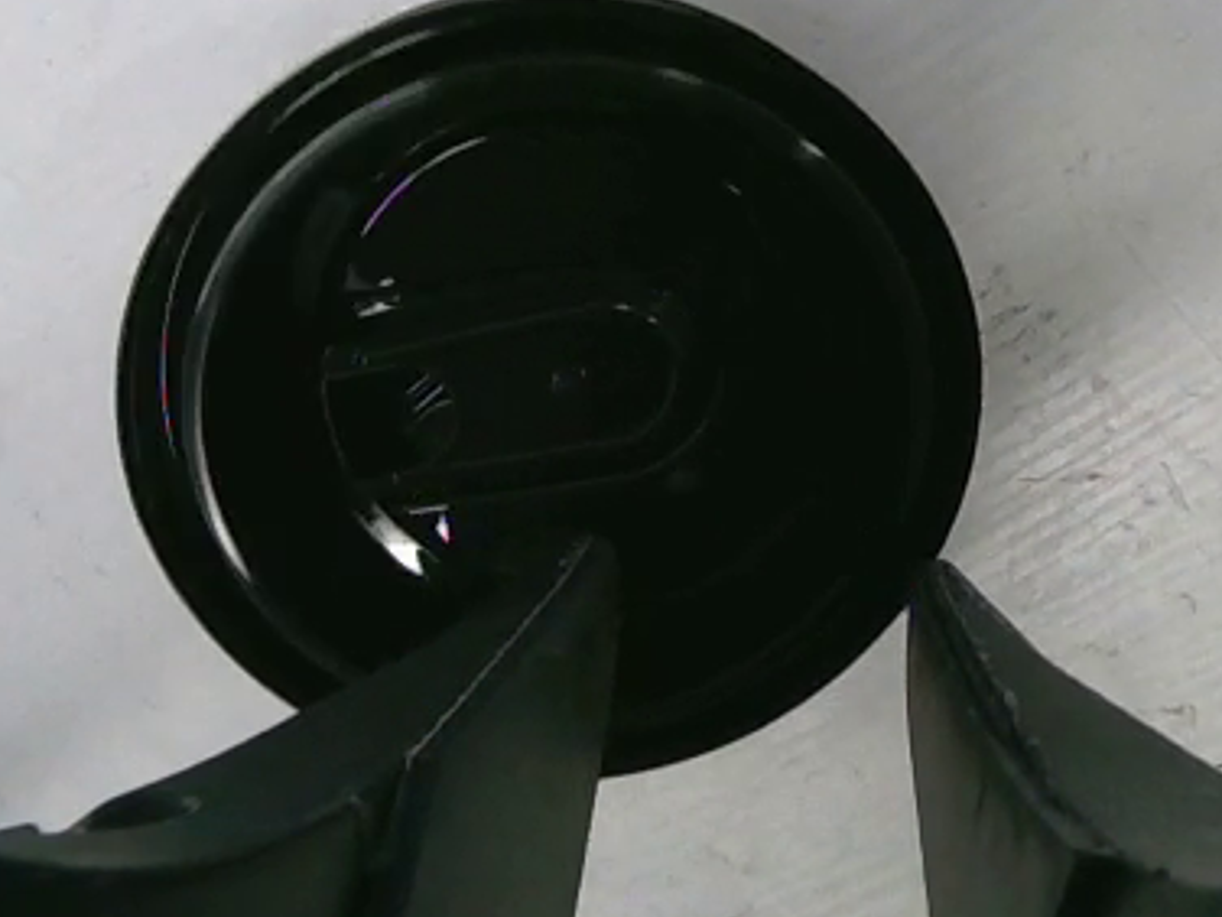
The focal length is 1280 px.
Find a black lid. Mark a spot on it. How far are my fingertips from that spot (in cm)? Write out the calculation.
Where the fingertips would meet: pixel (756, 581), depth ≈ 14.9 cm
Black lid: pixel (550, 265), depth ≈ 14.7 cm
Ahead = object depth − fingertip depth = 14.7 − 14.9 = -0.2 cm
Right of the fingertips ≈ -2.3 cm
Down from the fingertips ≈ -3.6 cm
Total distance = √(ahead² + right² + down²) = √((-0.2)² + (-2.3)² + (-3.6)²) = 4.3 cm
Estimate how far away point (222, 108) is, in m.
0.162
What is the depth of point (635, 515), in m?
0.153
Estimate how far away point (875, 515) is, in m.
0.151
